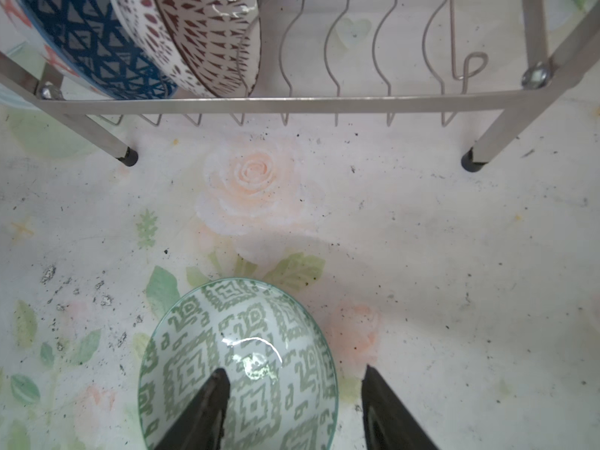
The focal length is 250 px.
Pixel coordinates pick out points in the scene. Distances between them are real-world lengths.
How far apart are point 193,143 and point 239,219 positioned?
88mm

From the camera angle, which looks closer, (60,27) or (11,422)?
(60,27)

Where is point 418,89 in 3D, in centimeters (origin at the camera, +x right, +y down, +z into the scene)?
(10.3, -11.0, 22.8)

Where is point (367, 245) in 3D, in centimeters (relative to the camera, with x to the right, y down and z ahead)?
(5.4, 1.6, 20.3)

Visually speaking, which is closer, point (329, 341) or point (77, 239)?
point (329, 341)

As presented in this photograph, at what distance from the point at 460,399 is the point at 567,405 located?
2.57 inches

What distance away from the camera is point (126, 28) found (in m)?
0.136

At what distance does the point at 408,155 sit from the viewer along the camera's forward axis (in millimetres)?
215

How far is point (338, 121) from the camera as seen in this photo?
230 millimetres

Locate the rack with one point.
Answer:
[292,100]

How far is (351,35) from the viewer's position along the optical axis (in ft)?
0.816

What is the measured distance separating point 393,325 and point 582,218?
15.5cm

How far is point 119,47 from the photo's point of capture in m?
0.189

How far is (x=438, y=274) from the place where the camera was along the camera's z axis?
0.192 meters

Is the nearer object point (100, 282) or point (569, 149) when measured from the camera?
point (569, 149)

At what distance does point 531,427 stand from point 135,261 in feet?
1.062

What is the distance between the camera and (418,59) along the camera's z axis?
0.768 ft

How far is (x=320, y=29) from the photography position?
255mm
